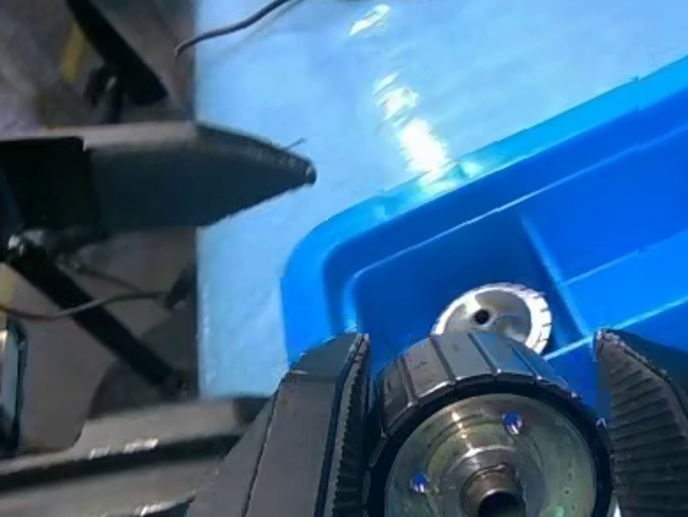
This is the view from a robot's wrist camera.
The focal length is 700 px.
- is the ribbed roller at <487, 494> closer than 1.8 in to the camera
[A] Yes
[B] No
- B
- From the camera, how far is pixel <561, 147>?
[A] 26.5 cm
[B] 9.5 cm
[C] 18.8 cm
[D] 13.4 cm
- C
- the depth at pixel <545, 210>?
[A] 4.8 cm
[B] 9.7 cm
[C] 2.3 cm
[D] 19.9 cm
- D
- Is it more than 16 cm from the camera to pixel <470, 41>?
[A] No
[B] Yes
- B
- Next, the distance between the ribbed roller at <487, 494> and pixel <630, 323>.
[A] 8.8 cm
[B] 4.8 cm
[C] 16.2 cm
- A
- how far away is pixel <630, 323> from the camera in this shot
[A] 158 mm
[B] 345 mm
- A
